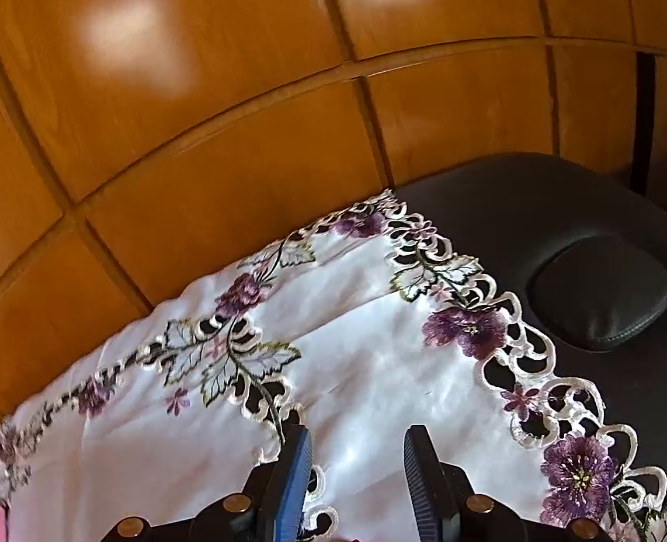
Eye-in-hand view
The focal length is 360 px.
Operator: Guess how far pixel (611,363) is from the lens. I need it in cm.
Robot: 18.6 cm
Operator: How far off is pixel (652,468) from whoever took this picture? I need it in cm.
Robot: 11.9 cm
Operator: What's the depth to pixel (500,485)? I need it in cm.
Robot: 15.4 cm
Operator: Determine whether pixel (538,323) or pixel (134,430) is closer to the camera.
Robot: Pixel (538,323)
